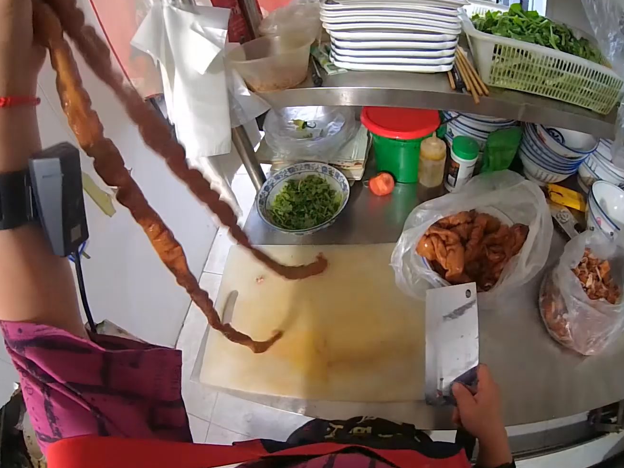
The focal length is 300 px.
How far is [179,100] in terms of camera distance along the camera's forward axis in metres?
0.41

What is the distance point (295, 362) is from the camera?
1.669 feet

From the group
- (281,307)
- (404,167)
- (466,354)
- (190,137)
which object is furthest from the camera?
(404,167)

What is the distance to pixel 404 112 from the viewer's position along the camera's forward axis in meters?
0.62

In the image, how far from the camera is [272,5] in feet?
2.01

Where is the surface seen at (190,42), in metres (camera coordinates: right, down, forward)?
(-0.200, -0.309, 0.374)

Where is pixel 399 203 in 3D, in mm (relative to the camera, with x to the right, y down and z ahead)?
(238, -81, 770)

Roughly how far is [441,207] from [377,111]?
0.30 metres

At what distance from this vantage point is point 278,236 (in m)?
0.71

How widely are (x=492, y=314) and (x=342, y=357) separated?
288 millimetres

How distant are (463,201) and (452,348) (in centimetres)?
23.6

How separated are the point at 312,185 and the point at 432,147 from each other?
28.6 centimetres

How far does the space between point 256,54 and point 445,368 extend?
661 mm

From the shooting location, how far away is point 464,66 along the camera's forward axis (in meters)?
0.46

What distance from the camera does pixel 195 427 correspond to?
1.09 meters

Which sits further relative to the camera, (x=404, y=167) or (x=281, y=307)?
(x=404, y=167)

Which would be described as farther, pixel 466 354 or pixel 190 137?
pixel 190 137

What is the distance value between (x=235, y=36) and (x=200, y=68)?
274 millimetres

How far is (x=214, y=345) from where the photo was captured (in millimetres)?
545

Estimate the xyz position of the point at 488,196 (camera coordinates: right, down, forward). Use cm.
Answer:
(29.0, -5.9, 42.0)

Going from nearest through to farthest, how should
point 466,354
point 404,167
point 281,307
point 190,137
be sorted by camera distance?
point 466,354 → point 190,137 → point 281,307 → point 404,167

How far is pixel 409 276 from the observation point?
507mm
